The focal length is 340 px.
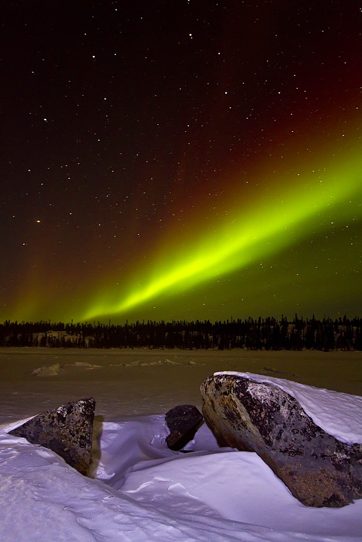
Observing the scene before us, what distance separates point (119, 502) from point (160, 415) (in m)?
3.41

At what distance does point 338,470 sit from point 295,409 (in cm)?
65

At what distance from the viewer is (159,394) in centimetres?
817

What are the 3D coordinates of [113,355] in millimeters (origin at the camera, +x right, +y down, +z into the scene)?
(-4232, 5413, 21762)

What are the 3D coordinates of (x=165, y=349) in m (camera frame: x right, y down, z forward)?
(-1.40, 7.25, 31.37)

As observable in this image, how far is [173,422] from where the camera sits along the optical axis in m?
5.19

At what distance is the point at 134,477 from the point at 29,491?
123cm

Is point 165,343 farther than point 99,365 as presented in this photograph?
Yes

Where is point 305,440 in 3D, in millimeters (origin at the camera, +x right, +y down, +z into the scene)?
(1266, 1728, 3487)

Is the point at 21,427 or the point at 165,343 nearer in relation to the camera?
the point at 21,427

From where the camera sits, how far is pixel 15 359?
58.1 ft

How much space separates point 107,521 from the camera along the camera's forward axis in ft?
6.72

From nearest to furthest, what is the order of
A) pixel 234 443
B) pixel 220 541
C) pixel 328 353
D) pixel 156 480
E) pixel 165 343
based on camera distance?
pixel 220 541 → pixel 156 480 → pixel 234 443 → pixel 328 353 → pixel 165 343

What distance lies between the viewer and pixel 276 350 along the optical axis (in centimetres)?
3234

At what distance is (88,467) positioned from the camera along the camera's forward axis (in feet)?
12.4

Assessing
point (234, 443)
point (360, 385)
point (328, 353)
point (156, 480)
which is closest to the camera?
point (156, 480)

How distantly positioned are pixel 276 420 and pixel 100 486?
188 cm

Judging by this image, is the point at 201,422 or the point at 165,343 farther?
the point at 165,343

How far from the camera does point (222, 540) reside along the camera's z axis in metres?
1.99

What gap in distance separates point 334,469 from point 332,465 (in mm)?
32

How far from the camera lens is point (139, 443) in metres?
4.61

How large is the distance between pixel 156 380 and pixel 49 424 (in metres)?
7.27

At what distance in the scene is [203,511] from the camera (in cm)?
278
